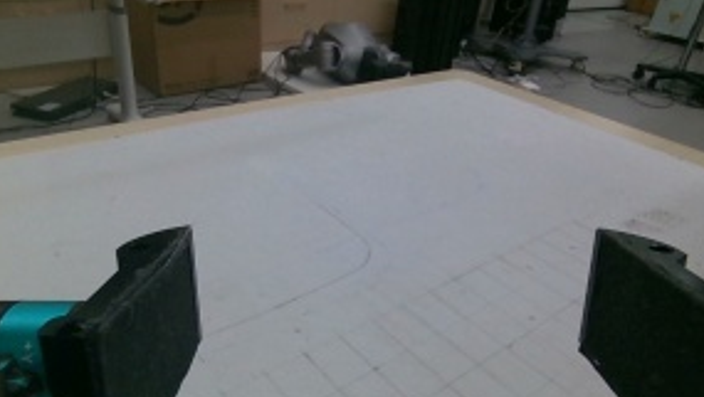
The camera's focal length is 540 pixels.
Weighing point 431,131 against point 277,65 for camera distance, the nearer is point 431,131.
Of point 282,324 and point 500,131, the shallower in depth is point 282,324.
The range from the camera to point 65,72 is 87.3 inches.
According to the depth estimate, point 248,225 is 12.2 inches from the camera.
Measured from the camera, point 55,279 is 9.9 inches away.
